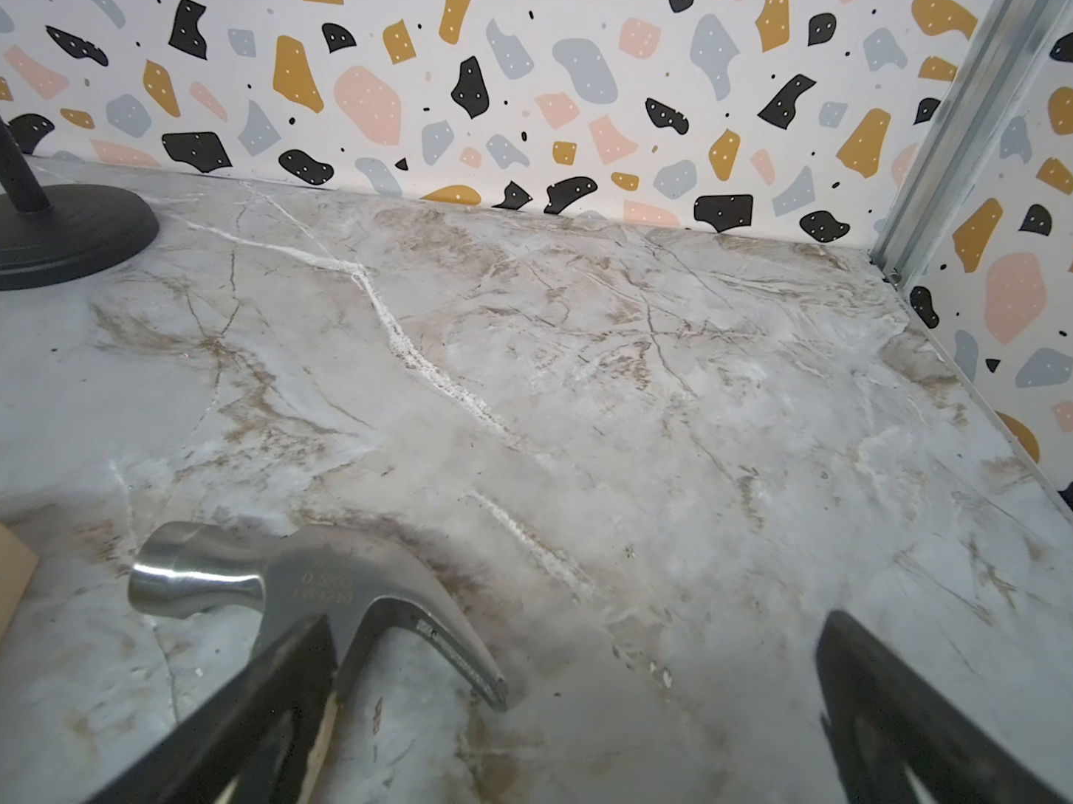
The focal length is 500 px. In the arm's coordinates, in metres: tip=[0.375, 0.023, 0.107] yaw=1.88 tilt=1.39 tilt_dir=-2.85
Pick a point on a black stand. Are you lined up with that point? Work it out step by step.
Black stand: at (33, 236)
Going straight down, the gripper lands at: (553, 798)
Offset right in the image ~ -0.335 m
Offset up in the image ~ 0.240 m
Image right, in the arm's axes = (cos(yaw), sin(yaw)) = (cos(1.88), sin(1.88)) = (-0.304, 0.953)
Image up, in the arm's axes = (-sin(yaw), cos(yaw)) = (-0.953, -0.304)
Move = offset right * image right + offset up * image up = -0.335 * (-0.304, 0.953) + 0.240 * (-0.953, -0.304) = (-0.127, -0.392) m
Target = tip + move = (0.375, 0.023) + (-0.127, -0.392) = (0.248, -0.369) m
Length of the move = sqrt((-0.127)**2 + (-0.392)**2) = 0.412 m
Lined up (within 0.02 m)? 0.412 >= 0.02, so no
